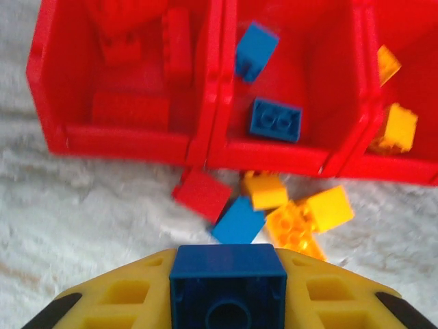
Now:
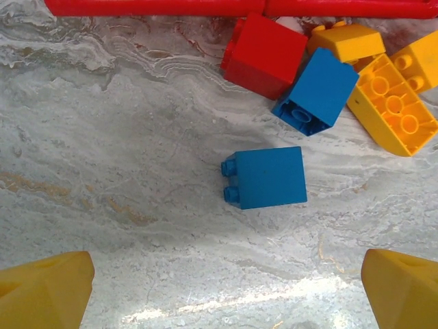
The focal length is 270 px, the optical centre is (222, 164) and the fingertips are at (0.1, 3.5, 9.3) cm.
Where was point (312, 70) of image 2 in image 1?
[231, 214]
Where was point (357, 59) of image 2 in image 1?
[266, 207]
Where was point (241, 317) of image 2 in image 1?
out of view
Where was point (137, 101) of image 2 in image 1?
[104, 213]
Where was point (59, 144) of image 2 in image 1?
[38, 240]
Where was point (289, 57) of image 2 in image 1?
[216, 202]
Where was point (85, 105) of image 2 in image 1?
[65, 212]
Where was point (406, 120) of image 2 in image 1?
[302, 252]
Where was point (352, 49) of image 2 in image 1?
[264, 198]
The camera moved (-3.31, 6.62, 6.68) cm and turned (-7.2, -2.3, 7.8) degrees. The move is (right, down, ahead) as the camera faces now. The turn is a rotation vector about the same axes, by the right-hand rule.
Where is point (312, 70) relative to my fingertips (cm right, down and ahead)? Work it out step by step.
In image 1: (231, 214)
Lens distortion: small
With the camera's turn undone = (231, 214) rotated by (7.2, 2.3, -7.8) degrees = (246, 177)
Shift in y = 177 - 70 = 107 px
Pixels from centre = 177 - 164 = 13 px
Depth = (focal length · move down - pixels from centre · move ahead) / shift = (270 · 6.62 - 13 · 6.68) / 107 = (1787.4 - 86.84) / 107 = 1700.56 / 107 = 15.9 cm
Right of the camera = (x - centre x) · depth / focal length = (312 - 222) · 15.9 / 270 = 5.3 cm
Down from the camera = (y - centre y) · depth / focal length = (70 - 164) · 15.9 / 270 = -5.5 cm
From the fingertips = (right, down, depth) - fingertips = (5.3, -5.5, 15.9) - (0.1, 3.5, 9.3) = (5.2, -9.0, 6.6) cm
Between the fingers? no
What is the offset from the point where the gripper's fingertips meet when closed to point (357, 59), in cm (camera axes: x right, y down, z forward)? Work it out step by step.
In image 1: (266, 207)
Lens distortion: small
With the camera's turn undone = (266, 207) rotated by (7.2, 2.3, -7.8) degrees = (280, 166)
Shift in y = 166 - 59 = 107 px
Pixels from centre = 166 - 164 = 2 px
Depth = (focal length · move down - pixels from centre · move ahead) / shift = (270 · 6.62 - 2 · 6.68) / 107 = (1787.4 - 13.36) / 107 = 1774.04 / 107 = 16.6 cm
Right of the camera = (x - centre x) · depth / focal length = (357 - 222) · 16.6 / 270 = 8.3 cm
Down from the camera = (y - centre y) · depth / focal length = (59 - 164) · 16.6 / 270 = -6.5 cm
From the fingertips = (right, down, depth) - fingertips = (8.3, -6.5, 16.6) - (0.1, 3.5, 9.3) = (8.2, -10.0, 7.3) cm
Between the fingers? no
